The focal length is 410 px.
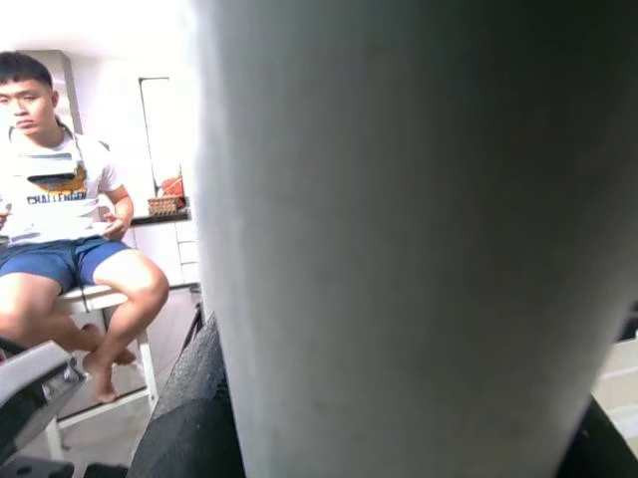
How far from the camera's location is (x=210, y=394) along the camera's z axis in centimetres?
6.5

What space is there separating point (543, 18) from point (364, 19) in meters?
0.017

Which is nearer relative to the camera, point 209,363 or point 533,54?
point 533,54

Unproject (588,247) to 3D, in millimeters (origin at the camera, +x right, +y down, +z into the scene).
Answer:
(32, 1, 47)

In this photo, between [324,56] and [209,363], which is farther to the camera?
[209,363]

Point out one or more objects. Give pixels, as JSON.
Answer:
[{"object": "person", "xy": [61, 249]}]

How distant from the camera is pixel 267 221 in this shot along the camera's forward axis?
5.0cm

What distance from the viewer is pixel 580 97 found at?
0.136 feet

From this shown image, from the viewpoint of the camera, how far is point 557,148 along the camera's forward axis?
0.043 metres

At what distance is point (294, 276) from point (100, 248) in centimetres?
138.3

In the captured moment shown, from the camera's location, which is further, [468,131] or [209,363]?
[209,363]

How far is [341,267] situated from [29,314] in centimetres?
124.7

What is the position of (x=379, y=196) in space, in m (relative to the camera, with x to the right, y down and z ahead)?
(0.007, -0.004, 0.045)

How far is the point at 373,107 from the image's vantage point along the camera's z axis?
0.043 metres

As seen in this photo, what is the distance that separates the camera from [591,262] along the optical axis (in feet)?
0.158

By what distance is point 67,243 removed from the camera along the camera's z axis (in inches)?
49.36

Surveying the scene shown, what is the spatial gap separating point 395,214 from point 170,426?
4.8cm

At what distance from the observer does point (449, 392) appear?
0.173ft
